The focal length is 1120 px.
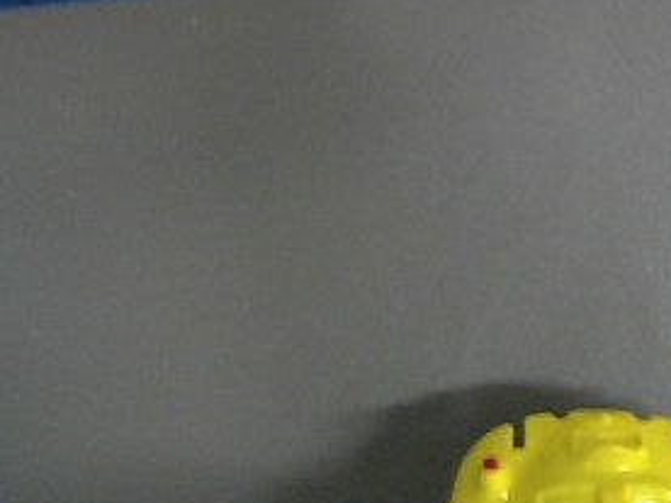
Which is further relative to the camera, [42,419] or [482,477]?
[42,419]

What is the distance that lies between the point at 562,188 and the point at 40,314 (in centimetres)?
8.7

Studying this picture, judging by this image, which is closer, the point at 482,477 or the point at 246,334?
the point at 482,477

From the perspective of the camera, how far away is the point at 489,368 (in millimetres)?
182

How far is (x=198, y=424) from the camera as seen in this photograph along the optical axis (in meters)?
0.188

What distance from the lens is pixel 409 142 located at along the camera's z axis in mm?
184

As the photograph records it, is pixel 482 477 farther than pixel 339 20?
No

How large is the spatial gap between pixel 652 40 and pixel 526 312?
50 millimetres

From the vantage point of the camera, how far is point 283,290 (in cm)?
18.6

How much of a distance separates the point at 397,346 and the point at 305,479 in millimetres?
25

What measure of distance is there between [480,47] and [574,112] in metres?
0.019

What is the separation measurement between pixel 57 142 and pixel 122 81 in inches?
0.57

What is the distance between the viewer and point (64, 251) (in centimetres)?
19.2

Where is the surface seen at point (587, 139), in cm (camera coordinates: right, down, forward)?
(4.1, -1.8, 18.0)

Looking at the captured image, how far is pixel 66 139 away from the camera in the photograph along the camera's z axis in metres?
0.192

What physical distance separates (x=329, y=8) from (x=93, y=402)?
2.91 inches

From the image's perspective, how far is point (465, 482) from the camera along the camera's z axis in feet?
0.540

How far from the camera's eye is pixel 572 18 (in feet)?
0.593

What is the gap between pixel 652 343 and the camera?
0.178m

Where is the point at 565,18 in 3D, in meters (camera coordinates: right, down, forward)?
(0.038, -0.039, 0.181)

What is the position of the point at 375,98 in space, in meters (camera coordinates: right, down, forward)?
(0.006, -0.025, 0.185)
